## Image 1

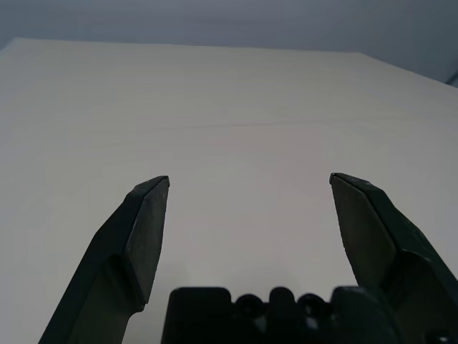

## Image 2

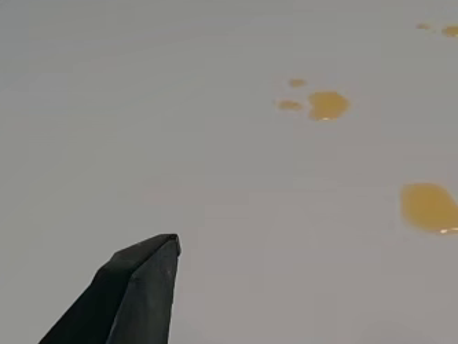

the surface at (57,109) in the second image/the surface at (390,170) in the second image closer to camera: the surface at (390,170) in the second image
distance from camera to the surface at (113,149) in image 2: 30.5 cm
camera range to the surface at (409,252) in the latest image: 22.5 cm
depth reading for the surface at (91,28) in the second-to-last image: 63.3 cm
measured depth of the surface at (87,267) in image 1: 7.2 cm
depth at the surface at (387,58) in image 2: 35.1 cm
